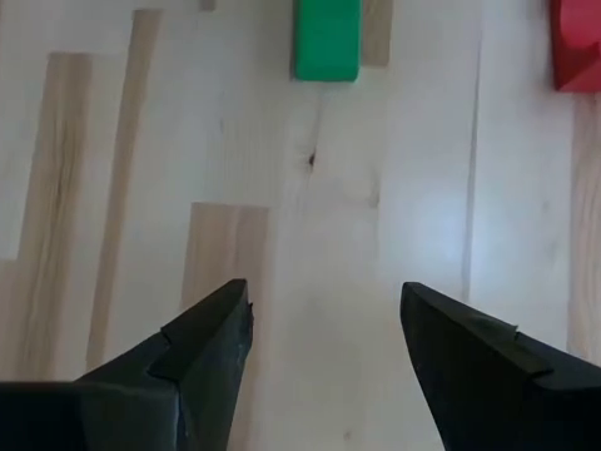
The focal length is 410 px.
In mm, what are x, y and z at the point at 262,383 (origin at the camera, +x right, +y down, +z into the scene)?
(-18, 73, 185)

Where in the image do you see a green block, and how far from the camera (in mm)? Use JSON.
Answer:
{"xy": [327, 39], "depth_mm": 189}

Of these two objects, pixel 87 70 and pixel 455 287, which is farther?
pixel 87 70

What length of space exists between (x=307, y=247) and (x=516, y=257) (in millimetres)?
95

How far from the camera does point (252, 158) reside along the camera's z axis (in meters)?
0.197

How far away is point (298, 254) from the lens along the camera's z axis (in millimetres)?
191

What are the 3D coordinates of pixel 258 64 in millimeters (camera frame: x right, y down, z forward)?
(-21, -80, 203)

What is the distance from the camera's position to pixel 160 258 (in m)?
0.194

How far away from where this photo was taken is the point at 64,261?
0.196 m

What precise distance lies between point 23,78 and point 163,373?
0.714ft

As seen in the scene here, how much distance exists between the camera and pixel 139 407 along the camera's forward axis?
0.051 meters

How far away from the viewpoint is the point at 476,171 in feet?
0.629

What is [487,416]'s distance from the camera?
6.8 cm

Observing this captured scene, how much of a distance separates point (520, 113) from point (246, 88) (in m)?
0.132

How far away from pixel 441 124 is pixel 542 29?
0.224 feet

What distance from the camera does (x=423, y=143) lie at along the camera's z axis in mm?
194
